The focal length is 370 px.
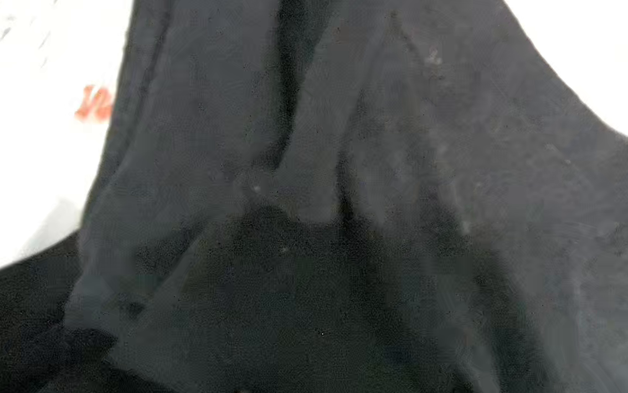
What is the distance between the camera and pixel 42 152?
0.386 ft

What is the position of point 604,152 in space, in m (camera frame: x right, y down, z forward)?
(0.087, -0.012, 0.104)

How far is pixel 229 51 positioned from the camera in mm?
117

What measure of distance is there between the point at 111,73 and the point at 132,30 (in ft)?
0.045

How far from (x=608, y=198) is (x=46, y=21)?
6.92 inches

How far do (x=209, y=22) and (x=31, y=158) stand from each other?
0.064 m

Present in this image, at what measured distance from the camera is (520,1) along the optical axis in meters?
0.111

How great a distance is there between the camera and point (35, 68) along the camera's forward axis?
0.399ft

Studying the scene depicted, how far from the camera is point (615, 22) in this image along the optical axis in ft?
0.354

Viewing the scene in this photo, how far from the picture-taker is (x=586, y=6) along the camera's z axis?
0.359 ft

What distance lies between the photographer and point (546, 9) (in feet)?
0.362

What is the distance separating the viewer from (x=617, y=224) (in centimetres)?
9.8

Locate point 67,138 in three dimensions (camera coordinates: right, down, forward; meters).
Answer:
(-0.072, -0.016, 0.118)

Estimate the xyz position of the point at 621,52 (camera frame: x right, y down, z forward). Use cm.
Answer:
(9.5, -4.2, 10.6)

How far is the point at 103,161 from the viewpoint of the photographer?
0.372ft
